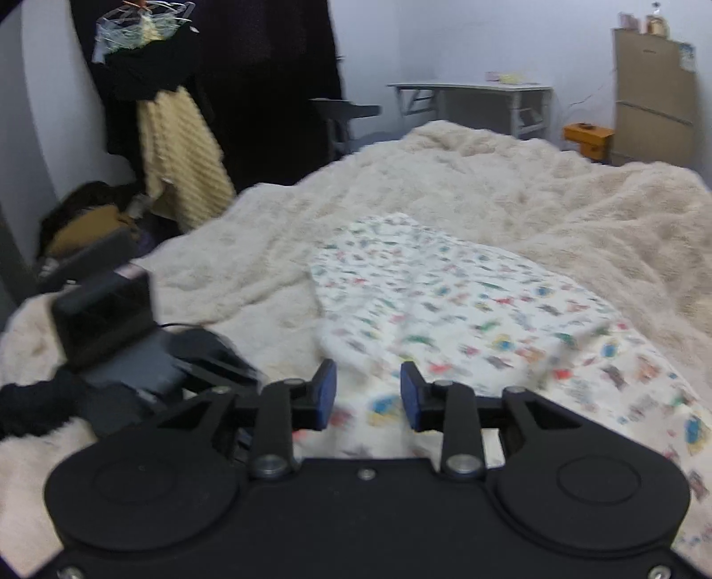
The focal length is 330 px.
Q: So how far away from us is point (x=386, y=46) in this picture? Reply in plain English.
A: About 6.6 feet from the camera.
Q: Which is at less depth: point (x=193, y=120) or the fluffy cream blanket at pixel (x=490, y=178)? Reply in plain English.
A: The fluffy cream blanket at pixel (x=490, y=178) sits closer.
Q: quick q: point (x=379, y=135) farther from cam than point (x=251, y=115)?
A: Yes
